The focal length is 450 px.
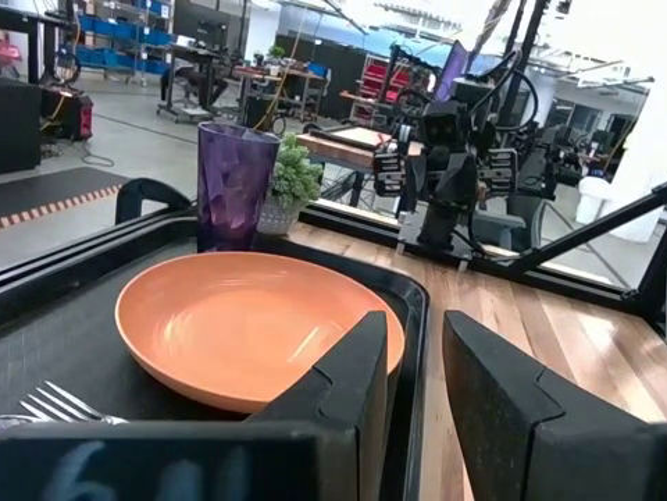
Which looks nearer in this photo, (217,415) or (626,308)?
(217,415)

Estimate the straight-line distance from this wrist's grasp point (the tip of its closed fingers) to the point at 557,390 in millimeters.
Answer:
45

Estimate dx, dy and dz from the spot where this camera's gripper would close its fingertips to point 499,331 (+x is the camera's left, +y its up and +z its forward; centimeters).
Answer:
(-18.9, -8.2, 44.0)

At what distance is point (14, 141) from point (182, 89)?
2935mm

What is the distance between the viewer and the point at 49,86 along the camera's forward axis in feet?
13.295

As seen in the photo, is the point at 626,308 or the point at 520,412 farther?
the point at 626,308

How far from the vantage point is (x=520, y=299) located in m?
0.665

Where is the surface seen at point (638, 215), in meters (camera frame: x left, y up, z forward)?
(-0.475, 0.056, 0.653)

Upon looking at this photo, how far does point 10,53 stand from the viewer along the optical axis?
3.978 meters

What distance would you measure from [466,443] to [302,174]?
1.975 feet

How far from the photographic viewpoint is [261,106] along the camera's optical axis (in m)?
5.251

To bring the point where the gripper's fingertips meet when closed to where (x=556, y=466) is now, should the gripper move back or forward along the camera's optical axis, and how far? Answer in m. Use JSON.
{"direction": "back", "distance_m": 0.057}

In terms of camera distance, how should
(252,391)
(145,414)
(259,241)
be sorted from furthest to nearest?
1. (259,241)
2. (252,391)
3. (145,414)

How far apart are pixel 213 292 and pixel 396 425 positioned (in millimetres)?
238

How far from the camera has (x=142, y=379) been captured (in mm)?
351

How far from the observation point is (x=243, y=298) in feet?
1.592

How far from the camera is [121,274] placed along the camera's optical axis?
0.493m

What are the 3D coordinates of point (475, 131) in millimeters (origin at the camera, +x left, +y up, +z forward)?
(-194, 162, 597)

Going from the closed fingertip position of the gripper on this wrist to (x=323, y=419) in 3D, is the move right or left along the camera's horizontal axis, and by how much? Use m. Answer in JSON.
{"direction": "left", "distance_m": 0.022}

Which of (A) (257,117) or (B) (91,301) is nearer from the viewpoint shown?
(B) (91,301)

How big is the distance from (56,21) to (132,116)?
1591 mm

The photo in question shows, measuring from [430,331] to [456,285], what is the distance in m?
0.203

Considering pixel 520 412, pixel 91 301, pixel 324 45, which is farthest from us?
pixel 324 45

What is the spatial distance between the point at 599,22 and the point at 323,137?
12.544ft

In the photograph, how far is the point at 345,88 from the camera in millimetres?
4943

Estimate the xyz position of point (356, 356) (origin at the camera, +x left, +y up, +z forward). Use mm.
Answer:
(-4, -19, 79)

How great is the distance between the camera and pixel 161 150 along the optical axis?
4.573 m
